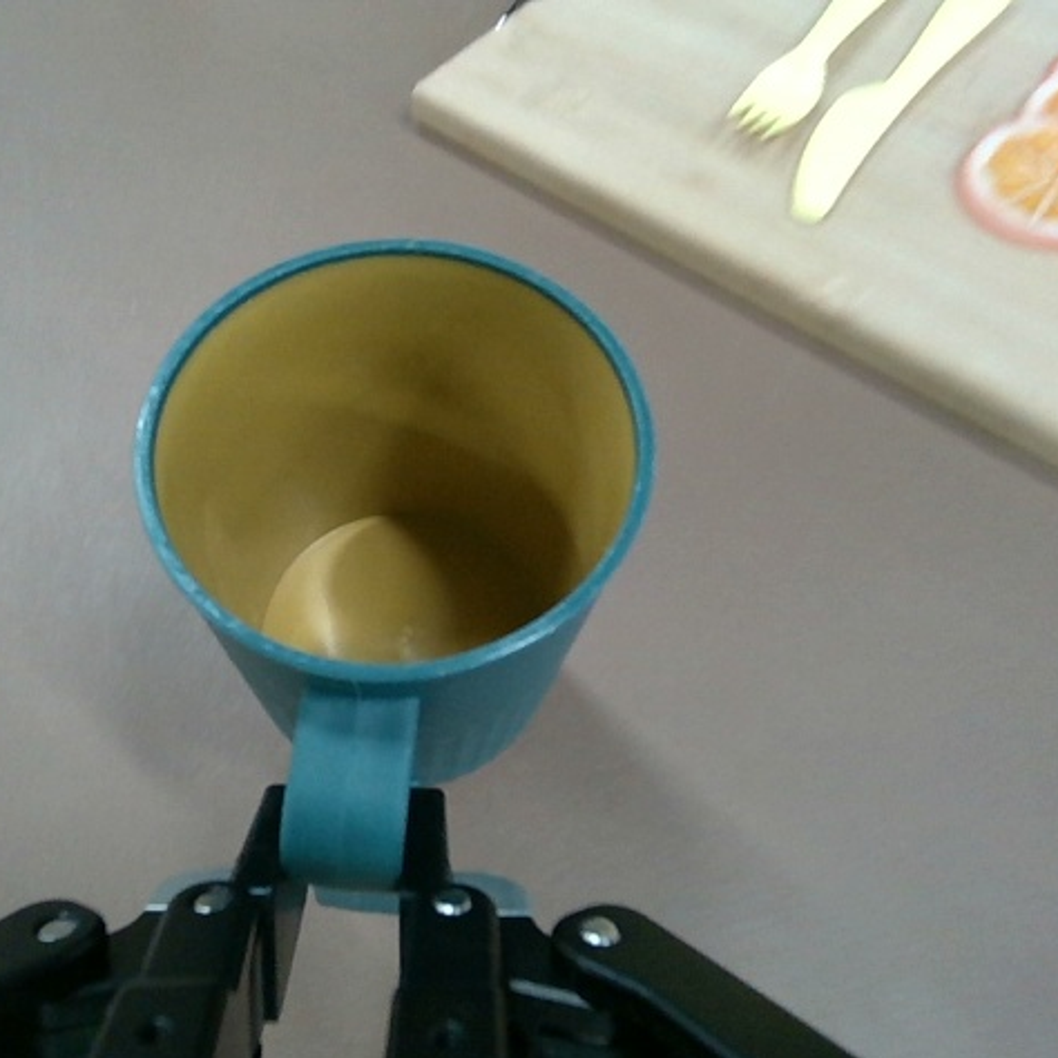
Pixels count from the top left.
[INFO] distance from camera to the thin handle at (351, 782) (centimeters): 12
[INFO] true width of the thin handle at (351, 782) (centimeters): 2
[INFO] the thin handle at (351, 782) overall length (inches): 1
